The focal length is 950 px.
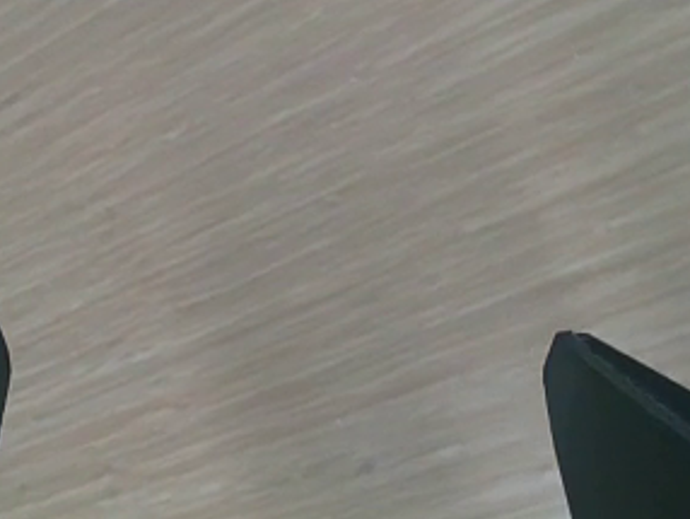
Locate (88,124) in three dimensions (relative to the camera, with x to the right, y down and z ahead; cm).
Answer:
(-14.2, -7.5, 51.2)

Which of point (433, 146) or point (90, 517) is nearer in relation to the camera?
point (433, 146)

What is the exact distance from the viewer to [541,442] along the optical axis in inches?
15.99

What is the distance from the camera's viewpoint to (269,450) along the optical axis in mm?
453

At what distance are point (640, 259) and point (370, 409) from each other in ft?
0.443

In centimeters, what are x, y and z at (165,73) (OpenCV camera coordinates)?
(-9.6, -9.9, 49.6)

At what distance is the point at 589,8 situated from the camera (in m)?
0.416

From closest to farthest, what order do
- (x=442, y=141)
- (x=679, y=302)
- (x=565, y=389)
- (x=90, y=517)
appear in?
(x=565, y=389)
(x=679, y=302)
(x=442, y=141)
(x=90, y=517)

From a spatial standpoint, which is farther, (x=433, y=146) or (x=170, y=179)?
(x=170, y=179)

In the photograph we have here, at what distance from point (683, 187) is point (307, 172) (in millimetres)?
170

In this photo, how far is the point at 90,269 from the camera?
1.645 ft

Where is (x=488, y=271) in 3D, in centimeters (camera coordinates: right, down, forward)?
(6.2, 0.5, 42.1)

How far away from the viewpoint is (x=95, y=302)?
19.64 inches

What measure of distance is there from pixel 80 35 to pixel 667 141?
12.45 inches

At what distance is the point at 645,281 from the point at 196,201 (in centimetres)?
22.0

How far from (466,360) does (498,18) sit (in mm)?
155

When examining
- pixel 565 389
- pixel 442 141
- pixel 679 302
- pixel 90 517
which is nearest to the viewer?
pixel 565 389

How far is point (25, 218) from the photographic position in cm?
52.2

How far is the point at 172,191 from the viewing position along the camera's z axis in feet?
1.597

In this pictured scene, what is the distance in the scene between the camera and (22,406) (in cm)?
50.8

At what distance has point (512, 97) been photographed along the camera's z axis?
0.424 m

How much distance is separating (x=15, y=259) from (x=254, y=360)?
0.531ft

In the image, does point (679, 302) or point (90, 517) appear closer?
point (679, 302)
